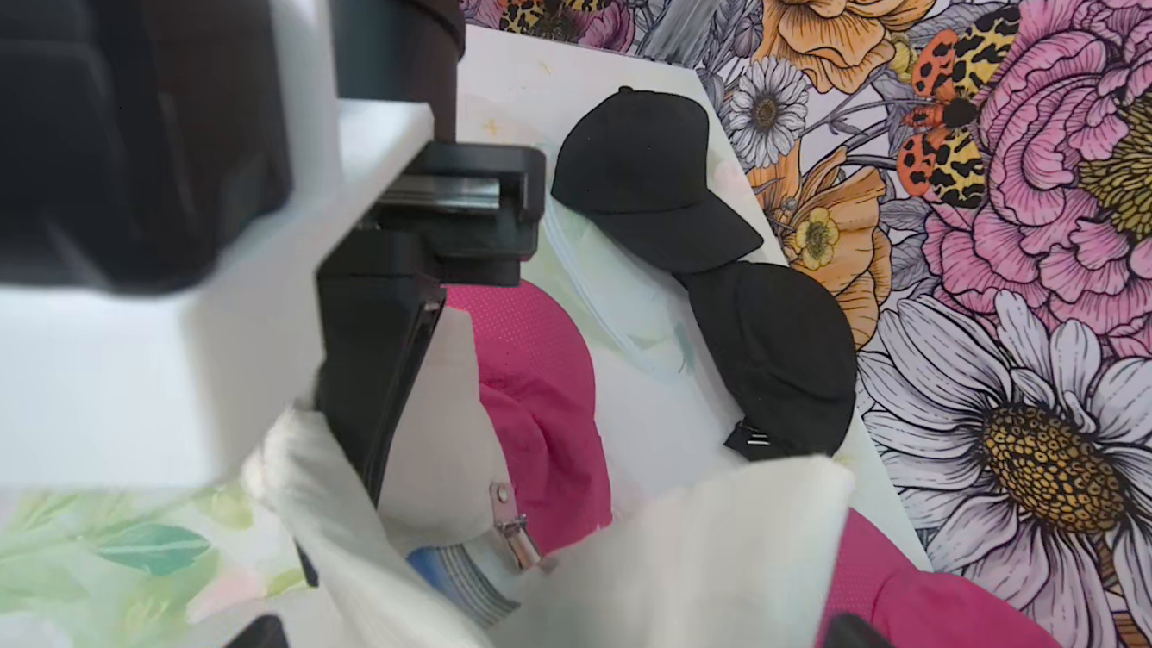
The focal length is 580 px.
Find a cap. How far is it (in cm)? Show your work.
Position in the image: (631, 171)
Edge pixels: (606, 99), (681, 272)
Apparent size = √((681 − 606)² + (272 − 99)²) = 189 px
Physical size ≈ 17.5 cm
Distance = focal length × physical size / apparent size = 580 × 17.5 / 189 = 53.7 cm
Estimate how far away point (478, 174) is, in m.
0.13
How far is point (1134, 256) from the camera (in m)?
0.41
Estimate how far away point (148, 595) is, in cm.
31.0
